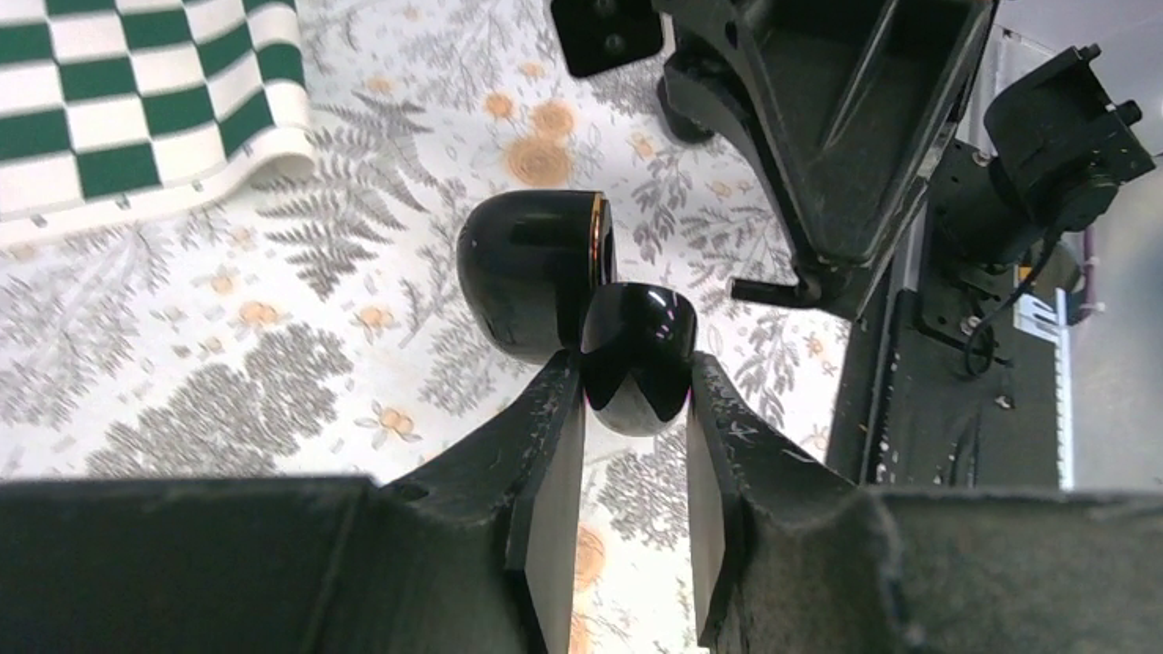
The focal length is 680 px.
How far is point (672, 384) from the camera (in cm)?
12.5
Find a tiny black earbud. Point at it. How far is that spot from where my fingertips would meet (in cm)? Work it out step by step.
Where the fingertips would meet: pixel (633, 369), depth ~ 14.9 cm
Tiny black earbud: pixel (638, 338), depth ~ 11.9 cm
Ahead = object depth - fingertip depth = 11.9 - 14.9 = -3.0 cm
Right of the fingertips ~ 0.1 cm
Down from the fingertips ~ -0.9 cm
Distance = sqrt(ahead**2 + right**2 + down**2) = sqrt((-3.0)**2 + 0.1**2 + (-0.9)**2) = 3.1 cm
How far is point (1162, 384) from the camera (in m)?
0.486
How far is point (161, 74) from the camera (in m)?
0.421
